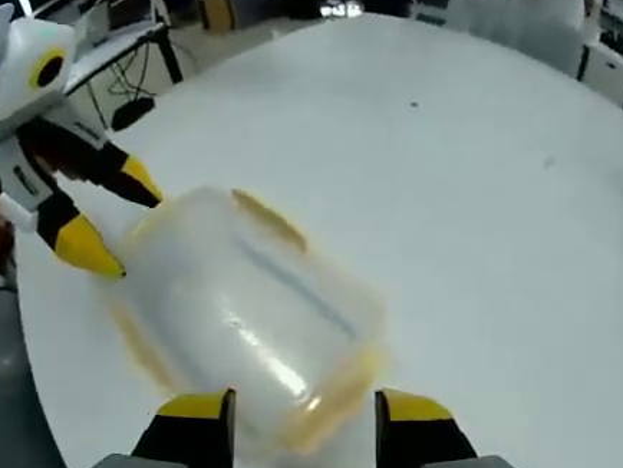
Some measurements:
From the viewpoint of this photo, the container located at (244, 312) is 0.222 meters away.
Out of the spot at (534, 361) and the spot at (48, 276), closest to the camera is the spot at (534, 361).
How much farther the spot at (415, 214) is than the spot at (246, 368) from the camera: 0.068 meters.
Between the spot at (310, 154) and the spot at (444, 63), the one that comes first in depth is the spot at (310, 154).
The estimated distance from the spot at (444, 63) to the container located at (244, 312) is 0.580 meters.
The spot at (348, 438) lies at roughly 0.158 meters from the camera.
The straight-line distance between the spot at (246, 368) and the spot at (534, 361) is 0.215 meters.
